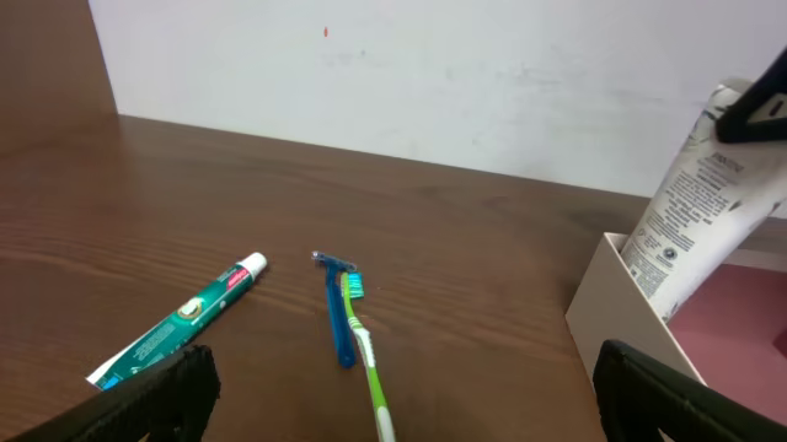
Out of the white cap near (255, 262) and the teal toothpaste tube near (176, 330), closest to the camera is the teal toothpaste tube.
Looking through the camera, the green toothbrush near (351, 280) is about 355mm away.
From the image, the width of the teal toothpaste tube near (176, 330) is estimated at 23mm.
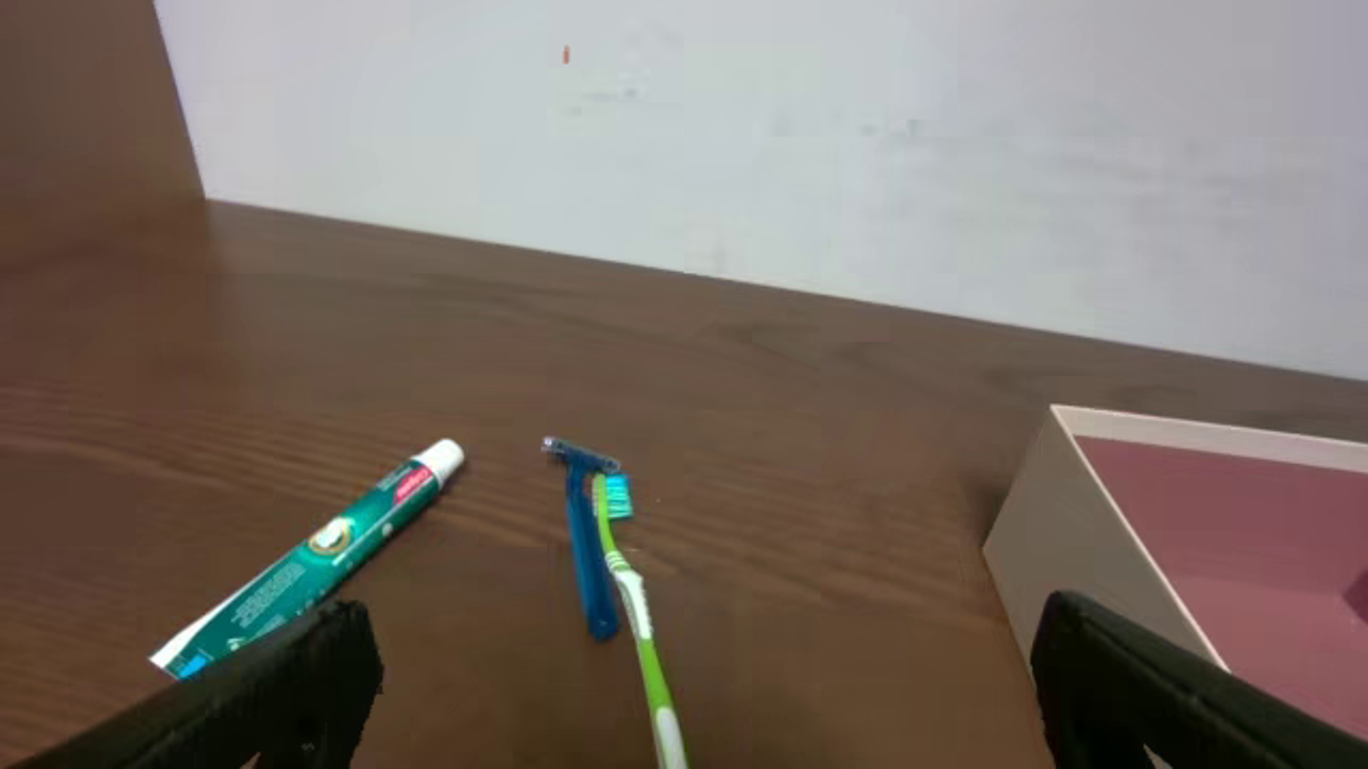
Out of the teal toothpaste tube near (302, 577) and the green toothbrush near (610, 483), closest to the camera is the teal toothpaste tube.
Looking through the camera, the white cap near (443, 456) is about 346mm away.
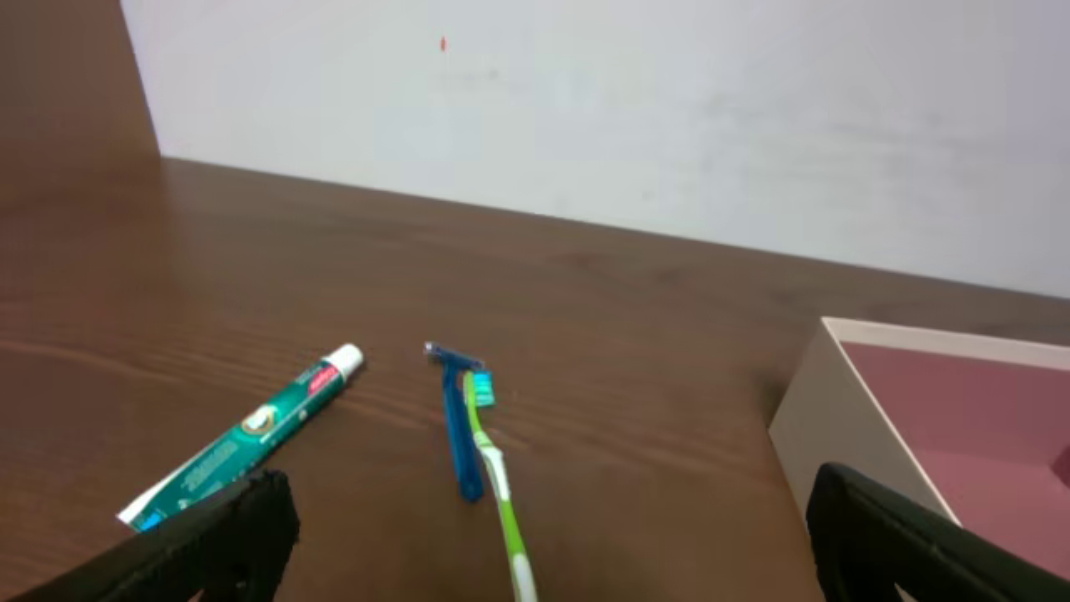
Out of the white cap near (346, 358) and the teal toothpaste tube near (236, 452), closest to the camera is the teal toothpaste tube.
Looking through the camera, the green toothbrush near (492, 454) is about 306mm away.
